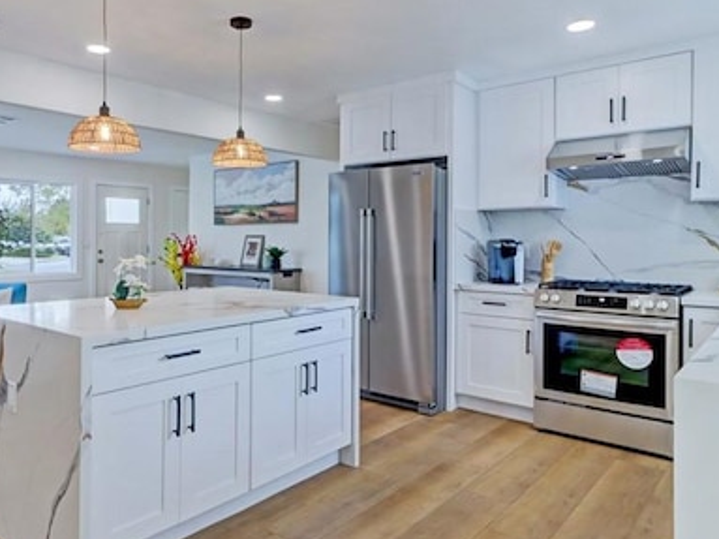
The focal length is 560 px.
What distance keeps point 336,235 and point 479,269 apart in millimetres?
1166

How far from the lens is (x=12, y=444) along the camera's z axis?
7.01 ft

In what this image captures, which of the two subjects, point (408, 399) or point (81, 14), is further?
point (408, 399)

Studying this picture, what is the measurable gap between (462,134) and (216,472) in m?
3.07

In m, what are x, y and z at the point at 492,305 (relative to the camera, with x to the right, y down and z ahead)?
(0.94, 0.25, 4.30)

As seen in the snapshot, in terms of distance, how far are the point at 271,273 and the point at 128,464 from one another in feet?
13.4

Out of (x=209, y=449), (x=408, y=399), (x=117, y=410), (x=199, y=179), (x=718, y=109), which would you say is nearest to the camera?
(x=117, y=410)

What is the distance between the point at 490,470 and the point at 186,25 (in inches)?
119

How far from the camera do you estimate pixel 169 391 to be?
215 cm

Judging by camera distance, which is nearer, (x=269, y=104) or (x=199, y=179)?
(x=269, y=104)

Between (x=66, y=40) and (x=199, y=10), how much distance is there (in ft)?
3.16

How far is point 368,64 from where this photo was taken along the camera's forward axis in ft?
13.0

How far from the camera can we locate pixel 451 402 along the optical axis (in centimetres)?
444

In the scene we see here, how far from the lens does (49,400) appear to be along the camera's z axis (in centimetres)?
195

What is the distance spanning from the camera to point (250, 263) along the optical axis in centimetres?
684

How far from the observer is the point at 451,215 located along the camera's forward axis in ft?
14.2

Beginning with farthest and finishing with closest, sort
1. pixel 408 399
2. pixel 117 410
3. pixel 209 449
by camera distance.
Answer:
pixel 408 399
pixel 209 449
pixel 117 410

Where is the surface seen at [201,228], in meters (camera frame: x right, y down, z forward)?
(-2.18, -0.57, 7.46)

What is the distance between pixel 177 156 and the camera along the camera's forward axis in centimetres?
766

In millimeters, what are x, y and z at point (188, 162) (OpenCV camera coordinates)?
(-2624, -1636, 8231)

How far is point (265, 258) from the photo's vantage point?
21.6ft

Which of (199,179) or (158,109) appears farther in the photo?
(199,179)

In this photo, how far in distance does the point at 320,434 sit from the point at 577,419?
1833mm
